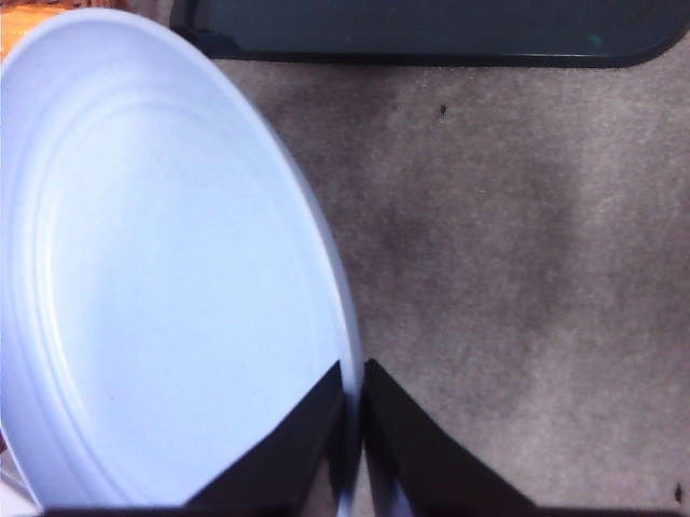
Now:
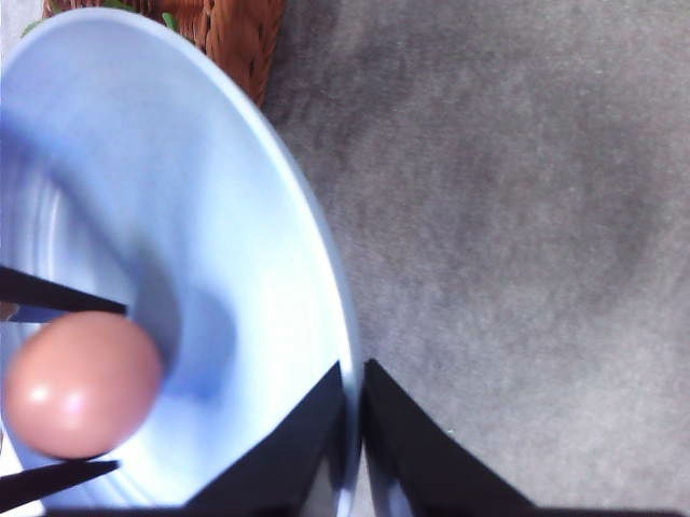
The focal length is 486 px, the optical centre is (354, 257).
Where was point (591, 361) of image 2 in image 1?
hidden
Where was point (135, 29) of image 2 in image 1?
moved
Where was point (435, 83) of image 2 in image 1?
hidden
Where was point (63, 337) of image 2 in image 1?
out of view
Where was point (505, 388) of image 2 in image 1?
hidden
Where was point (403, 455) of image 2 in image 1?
on the gripper
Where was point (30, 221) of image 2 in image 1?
out of view
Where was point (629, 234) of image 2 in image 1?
[427, 311]
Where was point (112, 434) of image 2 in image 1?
out of view
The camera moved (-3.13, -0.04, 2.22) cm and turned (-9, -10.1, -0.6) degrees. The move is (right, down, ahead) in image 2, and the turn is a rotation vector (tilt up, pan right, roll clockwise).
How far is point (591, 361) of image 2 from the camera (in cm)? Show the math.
In image 1: hidden, so can't triangulate
Depth by eye: about 18.1 cm
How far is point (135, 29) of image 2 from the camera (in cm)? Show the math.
In image 1: it moved, so can't triangulate
Depth by eye: about 13.0 cm
